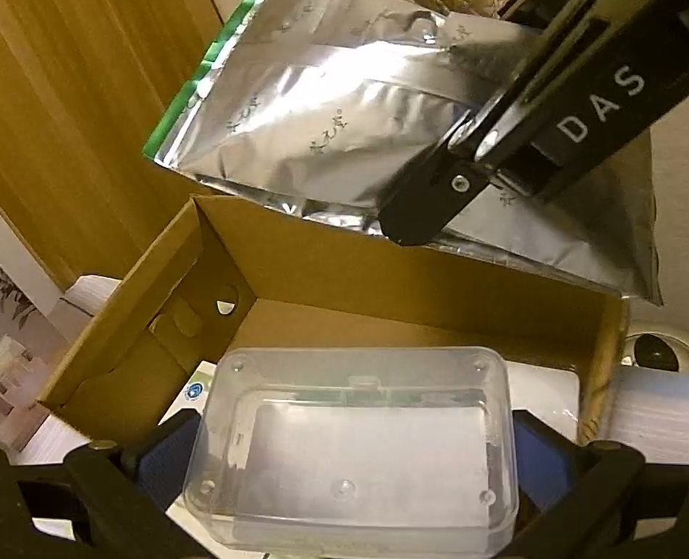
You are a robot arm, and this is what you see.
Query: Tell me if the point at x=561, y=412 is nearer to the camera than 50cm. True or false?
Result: true
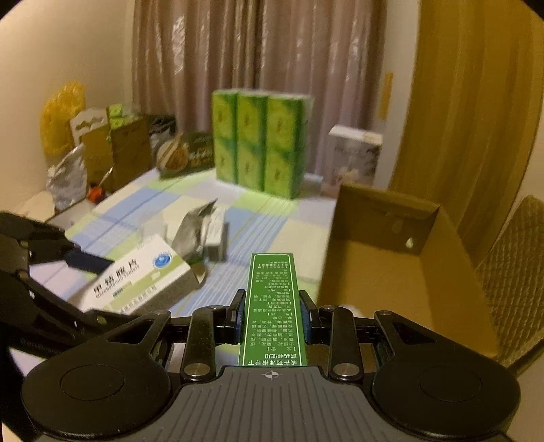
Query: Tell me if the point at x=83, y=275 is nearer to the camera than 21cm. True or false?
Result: false
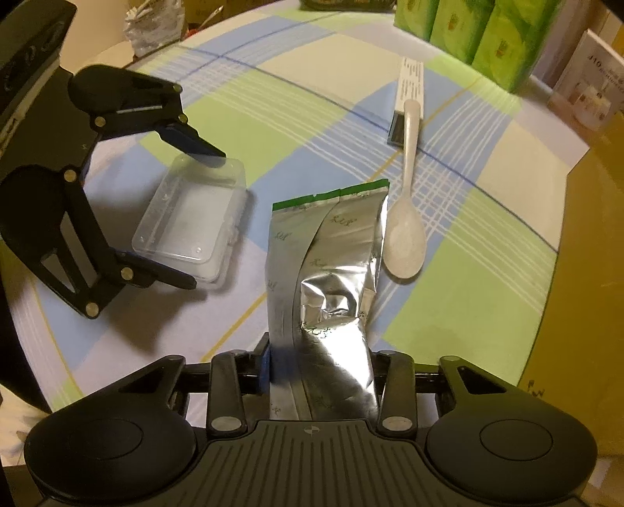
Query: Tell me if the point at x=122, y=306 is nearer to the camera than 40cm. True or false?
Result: true
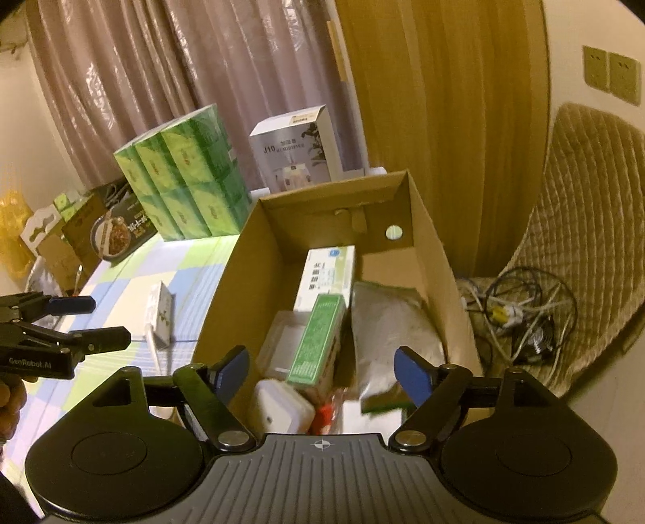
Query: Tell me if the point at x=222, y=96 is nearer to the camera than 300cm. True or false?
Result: true
